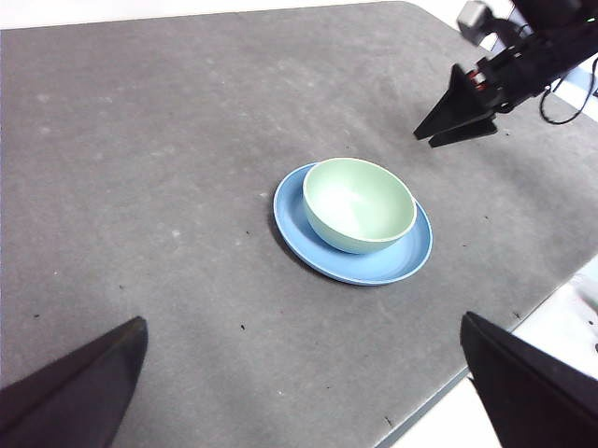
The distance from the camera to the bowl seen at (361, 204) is 54.7 centimeters.
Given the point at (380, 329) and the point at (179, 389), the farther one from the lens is the point at (380, 329).
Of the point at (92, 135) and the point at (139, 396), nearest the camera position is the point at (139, 396).
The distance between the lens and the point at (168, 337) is 39.0 centimeters.
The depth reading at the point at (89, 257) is 42.8 centimeters.
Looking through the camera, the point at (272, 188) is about 55.4 centimeters away.
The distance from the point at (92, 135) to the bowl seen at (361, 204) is 35.6 centimeters.
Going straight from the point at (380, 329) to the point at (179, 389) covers 20.5 centimeters.
